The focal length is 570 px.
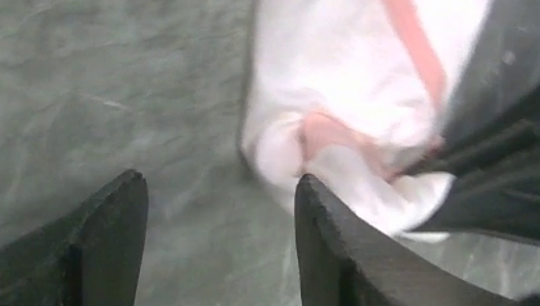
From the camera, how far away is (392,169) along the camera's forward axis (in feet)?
0.684

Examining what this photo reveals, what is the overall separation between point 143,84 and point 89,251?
3.14 inches

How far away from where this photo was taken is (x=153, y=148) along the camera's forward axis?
0.561 ft

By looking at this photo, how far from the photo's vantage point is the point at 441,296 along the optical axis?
0.239 ft

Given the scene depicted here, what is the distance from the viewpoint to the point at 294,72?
18.2 cm

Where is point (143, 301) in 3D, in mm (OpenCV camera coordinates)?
(-40, 47, 181)

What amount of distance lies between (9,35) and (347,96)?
0.349 feet

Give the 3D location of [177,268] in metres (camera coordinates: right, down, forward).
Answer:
(-0.030, 0.037, 0.185)

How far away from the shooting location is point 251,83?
0.603 ft

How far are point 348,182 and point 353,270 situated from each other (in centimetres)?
9.8

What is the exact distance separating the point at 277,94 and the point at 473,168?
7.7 centimetres

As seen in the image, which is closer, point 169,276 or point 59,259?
point 59,259

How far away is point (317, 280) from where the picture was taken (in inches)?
4.29

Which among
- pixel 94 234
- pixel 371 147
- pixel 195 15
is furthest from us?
pixel 371 147

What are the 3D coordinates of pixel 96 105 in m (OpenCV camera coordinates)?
(-0.050, -0.014, 0.158)

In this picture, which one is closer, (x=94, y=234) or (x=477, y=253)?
(x=94, y=234)

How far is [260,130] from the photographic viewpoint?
18.6cm

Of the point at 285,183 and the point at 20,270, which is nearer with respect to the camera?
the point at 20,270

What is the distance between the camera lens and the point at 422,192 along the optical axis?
200 millimetres

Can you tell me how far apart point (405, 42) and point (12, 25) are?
127 millimetres

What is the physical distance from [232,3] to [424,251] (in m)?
0.145

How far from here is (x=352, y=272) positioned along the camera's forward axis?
84mm

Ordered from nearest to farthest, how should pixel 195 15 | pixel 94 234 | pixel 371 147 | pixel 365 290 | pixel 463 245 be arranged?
pixel 365 290, pixel 94 234, pixel 195 15, pixel 371 147, pixel 463 245
